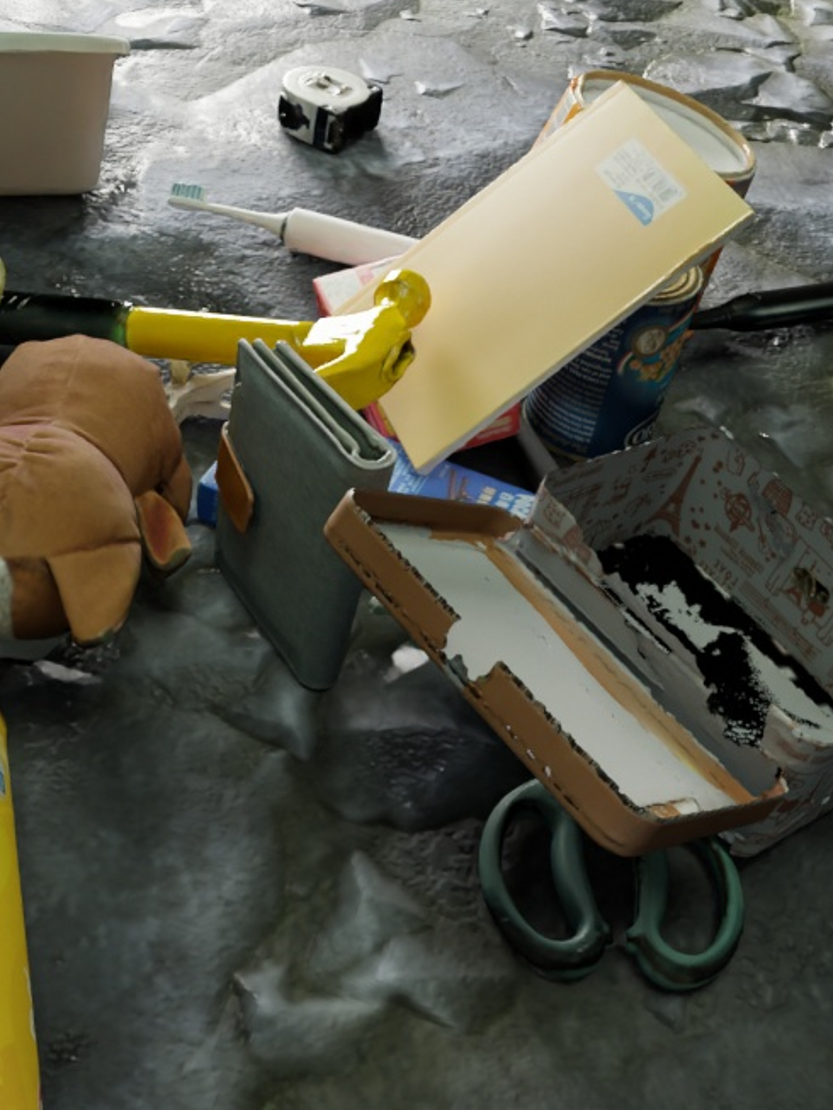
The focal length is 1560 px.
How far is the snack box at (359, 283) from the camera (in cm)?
87.8
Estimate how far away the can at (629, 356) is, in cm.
85.1
